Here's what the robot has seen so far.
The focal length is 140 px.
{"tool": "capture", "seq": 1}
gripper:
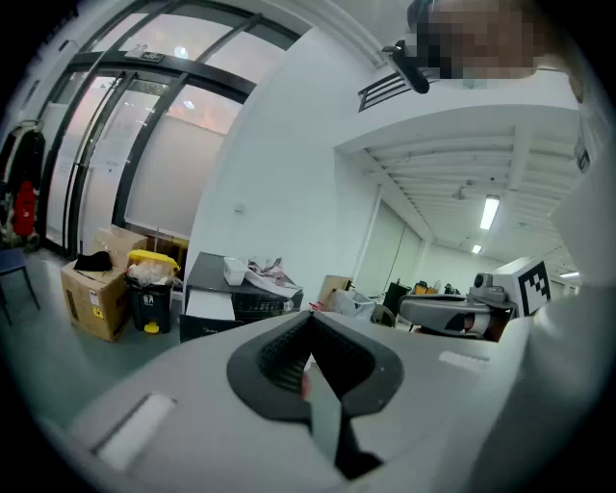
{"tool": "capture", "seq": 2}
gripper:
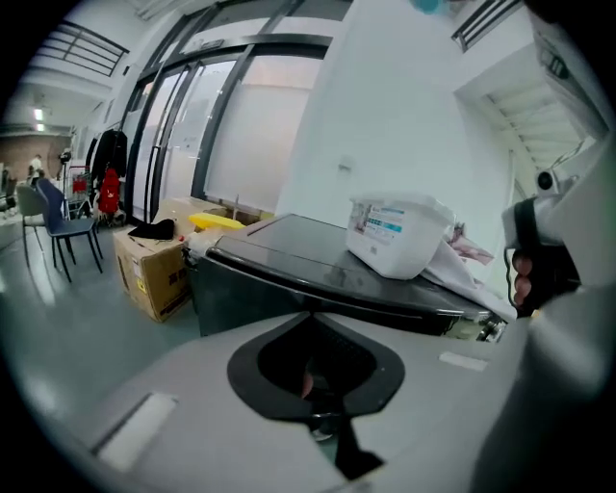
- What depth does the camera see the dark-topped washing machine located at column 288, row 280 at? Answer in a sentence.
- Measured from the camera, the dark-topped washing machine located at column 288, row 280 is 0.11m away.
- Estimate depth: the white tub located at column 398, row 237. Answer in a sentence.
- In this image, the depth of the white tub located at column 398, row 237 is roughly 0.13m.
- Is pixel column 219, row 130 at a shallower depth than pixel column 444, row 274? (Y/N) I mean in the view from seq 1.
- Y.
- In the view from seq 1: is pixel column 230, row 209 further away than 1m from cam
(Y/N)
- Y.
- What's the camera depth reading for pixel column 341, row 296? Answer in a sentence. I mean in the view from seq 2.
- From the lens, pixel column 341, row 296 is about 0.11m away.
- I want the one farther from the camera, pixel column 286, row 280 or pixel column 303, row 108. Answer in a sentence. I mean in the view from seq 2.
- Measured from the camera, the farther of pixel column 286, row 280 and pixel column 303, row 108 is pixel column 303, row 108.
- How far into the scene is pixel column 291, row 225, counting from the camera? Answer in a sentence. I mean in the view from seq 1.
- Relative to the camera, pixel column 291, row 225 sits at a depth of 1.62m.
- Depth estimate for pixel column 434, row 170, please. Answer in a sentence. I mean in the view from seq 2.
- The estimated depth of pixel column 434, row 170 from the camera is 0.83m.
